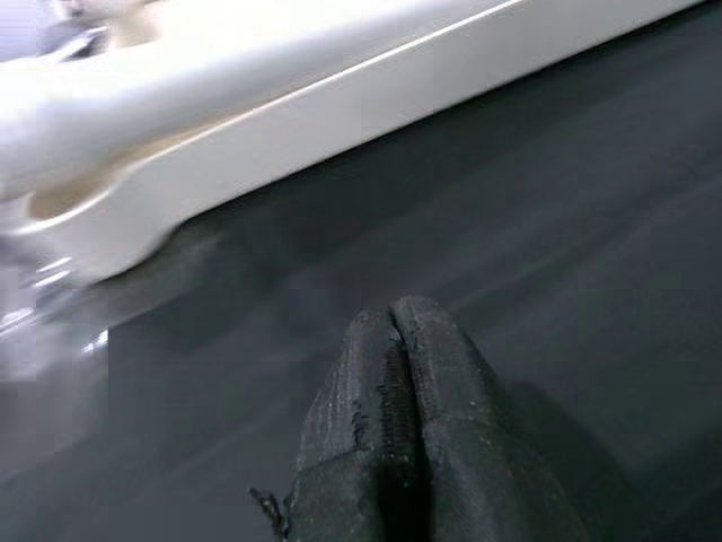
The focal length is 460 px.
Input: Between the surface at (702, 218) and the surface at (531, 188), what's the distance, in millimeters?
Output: 59 millimeters
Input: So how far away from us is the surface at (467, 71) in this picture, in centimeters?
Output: 20.5 centimeters
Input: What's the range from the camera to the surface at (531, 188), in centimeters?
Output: 18.7 centimeters
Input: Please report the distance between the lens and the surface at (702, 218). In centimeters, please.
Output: 16.1 centimeters
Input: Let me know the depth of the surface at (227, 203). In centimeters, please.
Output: 20.3 centimeters
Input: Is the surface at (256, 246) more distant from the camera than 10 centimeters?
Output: yes
